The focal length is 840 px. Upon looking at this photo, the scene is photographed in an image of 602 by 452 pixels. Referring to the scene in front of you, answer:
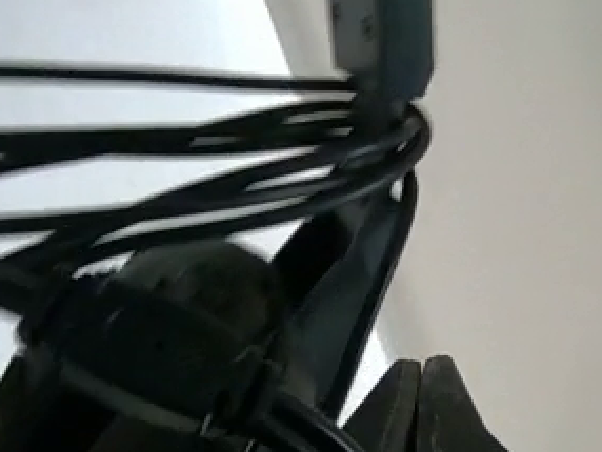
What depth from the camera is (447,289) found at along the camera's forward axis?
2.165 ft

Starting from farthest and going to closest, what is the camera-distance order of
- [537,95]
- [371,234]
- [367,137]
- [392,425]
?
[537,95] > [371,234] > [367,137] > [392,425]

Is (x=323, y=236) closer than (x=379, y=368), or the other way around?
(x=323, y=236)

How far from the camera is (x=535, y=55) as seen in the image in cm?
50.9

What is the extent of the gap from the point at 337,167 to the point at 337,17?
29 mm

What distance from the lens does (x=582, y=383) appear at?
0.617 metres

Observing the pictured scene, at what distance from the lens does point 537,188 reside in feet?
1.823

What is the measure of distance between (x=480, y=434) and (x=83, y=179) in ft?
1.397

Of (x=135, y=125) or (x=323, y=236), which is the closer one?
(x=323, y=236)

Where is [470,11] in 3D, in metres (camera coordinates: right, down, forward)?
(0.107, -0.136, 0.524)

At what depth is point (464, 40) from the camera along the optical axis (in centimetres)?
53.8

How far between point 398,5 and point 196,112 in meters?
0.415

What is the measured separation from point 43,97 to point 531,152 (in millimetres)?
298

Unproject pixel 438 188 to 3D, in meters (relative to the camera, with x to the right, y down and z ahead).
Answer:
(0.102, -0.028, 0.612)

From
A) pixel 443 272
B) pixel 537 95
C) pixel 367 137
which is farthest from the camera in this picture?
pixel 443 272

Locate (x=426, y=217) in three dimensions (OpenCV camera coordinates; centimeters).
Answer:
(9.6, -0.6, 63.5)

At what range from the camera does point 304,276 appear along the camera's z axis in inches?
7.46

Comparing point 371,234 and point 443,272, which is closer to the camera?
point 371,234

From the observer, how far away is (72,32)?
49.5 cm

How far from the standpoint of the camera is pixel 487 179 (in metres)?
0.580

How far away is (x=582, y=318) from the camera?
23.11 inches

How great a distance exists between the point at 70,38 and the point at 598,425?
46.5 centimetres

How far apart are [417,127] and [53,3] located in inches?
14.52
